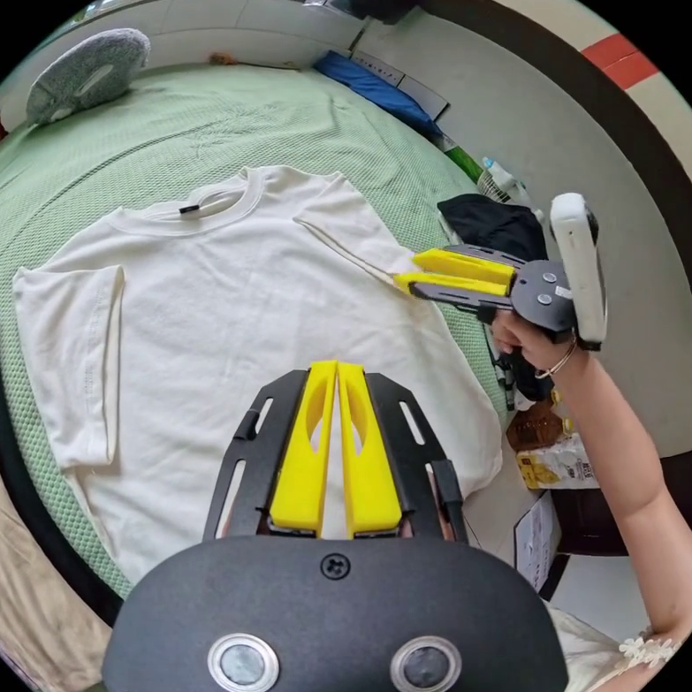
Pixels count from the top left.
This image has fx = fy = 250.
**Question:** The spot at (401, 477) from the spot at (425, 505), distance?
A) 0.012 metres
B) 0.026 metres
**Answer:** A

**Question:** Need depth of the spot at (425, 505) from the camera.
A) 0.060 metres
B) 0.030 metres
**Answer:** A

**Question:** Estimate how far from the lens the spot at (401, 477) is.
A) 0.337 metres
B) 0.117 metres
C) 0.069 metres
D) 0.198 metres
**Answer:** C

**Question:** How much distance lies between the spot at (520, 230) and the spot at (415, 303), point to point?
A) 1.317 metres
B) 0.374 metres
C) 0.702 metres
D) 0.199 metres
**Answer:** B

